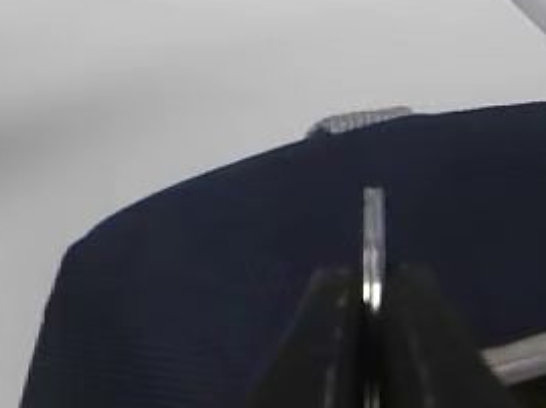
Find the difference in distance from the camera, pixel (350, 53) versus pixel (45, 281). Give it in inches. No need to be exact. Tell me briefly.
Approximately 4 inches.

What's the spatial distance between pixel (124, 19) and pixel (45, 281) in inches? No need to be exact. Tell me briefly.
Approximately 8 inches.

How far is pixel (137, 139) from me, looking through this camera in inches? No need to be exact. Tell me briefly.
Looks like 21 inches.

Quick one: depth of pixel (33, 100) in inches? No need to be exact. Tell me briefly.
I'd estimate 22 inches.

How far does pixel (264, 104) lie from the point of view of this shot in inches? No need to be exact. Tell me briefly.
22 inches, roughly.

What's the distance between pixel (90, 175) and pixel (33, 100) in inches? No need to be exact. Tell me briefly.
Close to 3 inches.

